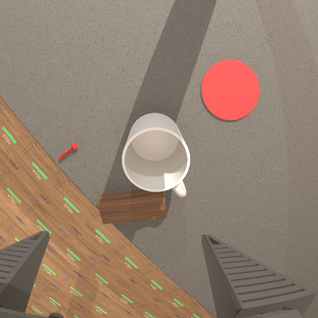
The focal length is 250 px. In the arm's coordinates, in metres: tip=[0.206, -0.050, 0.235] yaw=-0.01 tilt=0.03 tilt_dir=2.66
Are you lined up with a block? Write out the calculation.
Block: pixel (132, 206)
Where the gripper would land: (141, 131)
Gap right in the picture ≈ -0.013 m
Gap up in the picture ≈ -0.113 m
Picture right, in the arm's axes = (cos(yaw), sin(yaw)) = (cos(-0.01), sin(-0.01)) = (1.000, -0.010)
Picture up, in the arm's axes = (-sin(yaw), cos(yaw)) = (0.010, 1.000)
Move = gap right × picture right + gap up × picture up = -0.013 × (1.000, -0.010) + (-0.113) × (0.010, 1.000) = (-0.014, -0.113) m
New position = tip + move = (0.206, -0.050) + (-0.014, -0.113) = (0.192, -0.163) m
Distance to move = √((-0.014)² + (-0.113)²) = 0.114 m
Lined up (within 0.02 m)? 0.114 ≥ 0.02, so no
